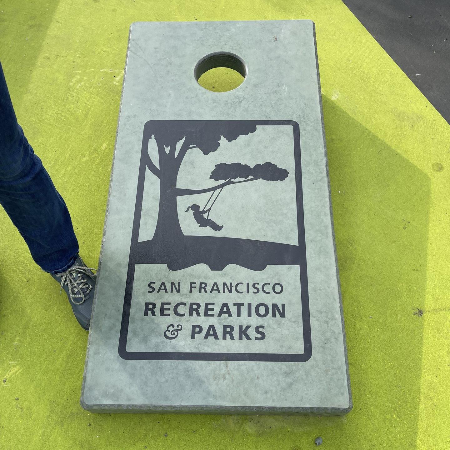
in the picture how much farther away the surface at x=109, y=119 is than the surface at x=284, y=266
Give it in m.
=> approx. 0.47 meters
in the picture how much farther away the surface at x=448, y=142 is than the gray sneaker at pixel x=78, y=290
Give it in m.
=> approx. 0.34 meters
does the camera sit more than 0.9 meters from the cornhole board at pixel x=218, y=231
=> yes
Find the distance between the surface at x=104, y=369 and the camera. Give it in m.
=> approx. 1.82 meters
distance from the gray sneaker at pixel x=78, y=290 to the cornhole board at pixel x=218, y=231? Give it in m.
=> approx. 0.42 meters
